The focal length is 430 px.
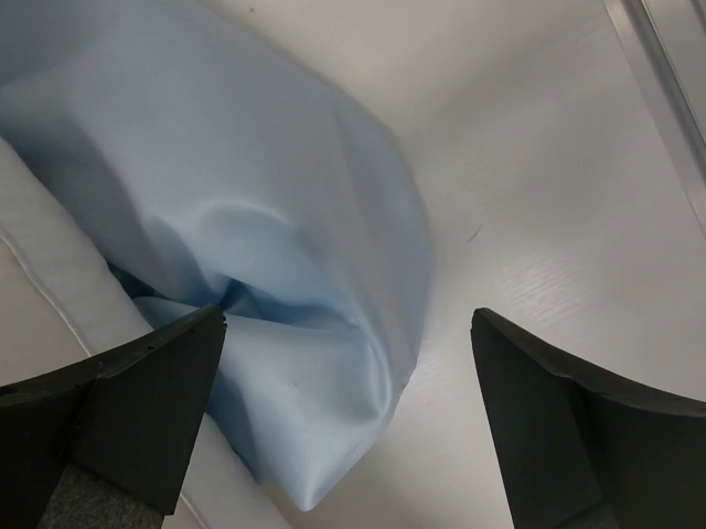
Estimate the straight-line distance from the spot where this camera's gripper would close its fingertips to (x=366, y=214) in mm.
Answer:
101

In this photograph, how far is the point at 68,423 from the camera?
72mm

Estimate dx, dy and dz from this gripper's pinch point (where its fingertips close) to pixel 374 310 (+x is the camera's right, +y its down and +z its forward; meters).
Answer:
(0.012, 0.007, 0.079)

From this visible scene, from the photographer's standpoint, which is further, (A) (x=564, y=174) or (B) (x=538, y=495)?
(A) (x=564, y=174)

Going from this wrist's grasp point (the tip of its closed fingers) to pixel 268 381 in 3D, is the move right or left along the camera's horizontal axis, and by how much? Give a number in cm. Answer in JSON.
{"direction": "left", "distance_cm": 3.9}

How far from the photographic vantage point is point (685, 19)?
21.8cm

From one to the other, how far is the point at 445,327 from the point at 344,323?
0.244 feet

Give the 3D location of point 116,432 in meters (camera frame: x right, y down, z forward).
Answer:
(-0.049, 0.034, 0.086)

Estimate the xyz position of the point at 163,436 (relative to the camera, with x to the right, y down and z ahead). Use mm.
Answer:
(-49, 43, 106)

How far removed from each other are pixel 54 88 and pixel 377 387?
0.734ft

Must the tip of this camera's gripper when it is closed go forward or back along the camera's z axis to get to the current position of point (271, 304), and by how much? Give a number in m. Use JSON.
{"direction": "forward", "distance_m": 0.082}

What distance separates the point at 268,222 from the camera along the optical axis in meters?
0.214

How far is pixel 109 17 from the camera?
0.723 feet

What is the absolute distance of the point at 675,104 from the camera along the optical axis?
225 mm

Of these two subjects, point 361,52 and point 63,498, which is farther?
point 361,52

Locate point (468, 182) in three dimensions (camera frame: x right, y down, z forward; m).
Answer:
(0.059, -0.044, 0.242)

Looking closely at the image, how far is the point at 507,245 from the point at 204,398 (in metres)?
0.184

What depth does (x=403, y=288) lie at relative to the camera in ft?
0.821

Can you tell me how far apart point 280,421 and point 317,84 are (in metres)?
0.174

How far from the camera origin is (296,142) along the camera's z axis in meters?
0.227

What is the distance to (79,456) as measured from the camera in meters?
0.075

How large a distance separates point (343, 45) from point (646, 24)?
155 millimetres

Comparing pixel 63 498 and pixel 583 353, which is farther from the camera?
pixel 583 353

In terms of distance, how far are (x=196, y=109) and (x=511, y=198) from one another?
17.5 cm

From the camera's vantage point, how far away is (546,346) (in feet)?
0.346
